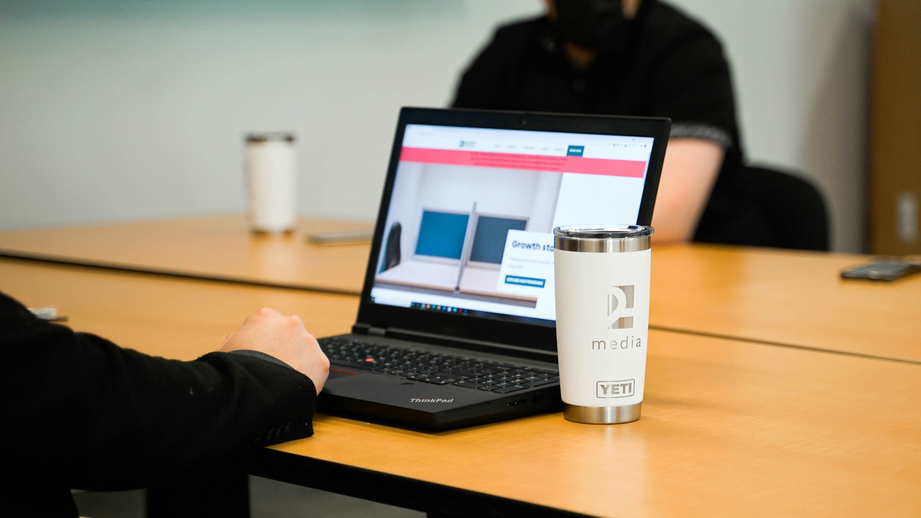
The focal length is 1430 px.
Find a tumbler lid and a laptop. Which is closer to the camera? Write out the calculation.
Tumbler lid: pixel (602, 231), depth ~ 123.8 cm
Laptop: pixel (481, 260), depth ~ 143.5 cm
Compare the depths: 123.8 < 143.5
Closer: tumbler lid
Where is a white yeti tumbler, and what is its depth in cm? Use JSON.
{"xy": [601, 319], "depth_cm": 123.5}
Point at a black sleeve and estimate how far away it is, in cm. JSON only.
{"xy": [694, 88], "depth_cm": 265.2}
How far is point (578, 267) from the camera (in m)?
1.233
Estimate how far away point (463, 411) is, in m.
1.223
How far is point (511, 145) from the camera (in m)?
1.458
